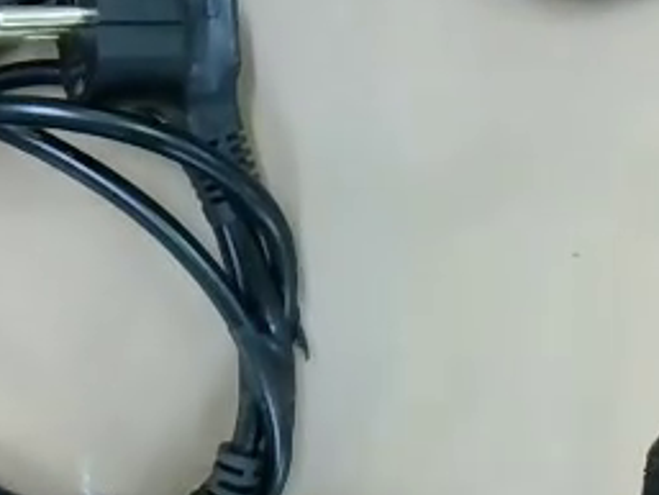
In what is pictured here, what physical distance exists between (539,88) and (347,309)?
0.234 ft

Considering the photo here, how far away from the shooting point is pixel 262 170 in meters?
0.223

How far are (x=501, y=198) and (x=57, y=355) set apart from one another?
12.3 centimetres

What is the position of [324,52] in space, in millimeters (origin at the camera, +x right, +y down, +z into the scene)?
(-1, -45, 214)

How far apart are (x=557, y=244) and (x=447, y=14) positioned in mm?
61

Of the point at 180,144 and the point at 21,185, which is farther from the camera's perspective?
the point at 21,185

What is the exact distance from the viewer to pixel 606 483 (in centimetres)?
23.9

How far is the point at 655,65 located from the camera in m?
0.208

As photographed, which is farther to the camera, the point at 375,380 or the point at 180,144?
the point at 375,380

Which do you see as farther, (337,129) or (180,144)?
(337,129)

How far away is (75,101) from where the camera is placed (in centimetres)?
19.4

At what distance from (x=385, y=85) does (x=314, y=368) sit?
74 millimetres

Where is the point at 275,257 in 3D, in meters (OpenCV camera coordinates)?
(-0.012, 0.002, 0.212)

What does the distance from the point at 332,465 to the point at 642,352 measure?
0.285 ft

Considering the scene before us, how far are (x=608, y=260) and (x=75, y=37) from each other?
13.5 centimetres

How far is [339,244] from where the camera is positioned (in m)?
0.227

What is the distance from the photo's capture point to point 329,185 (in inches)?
8.77

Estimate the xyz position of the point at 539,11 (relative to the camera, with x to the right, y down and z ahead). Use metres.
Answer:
(0.049, -0.054, 0.207)

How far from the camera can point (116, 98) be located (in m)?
0.192

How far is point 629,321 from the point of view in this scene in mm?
226

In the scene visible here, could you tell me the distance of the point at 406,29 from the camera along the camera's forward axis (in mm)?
211
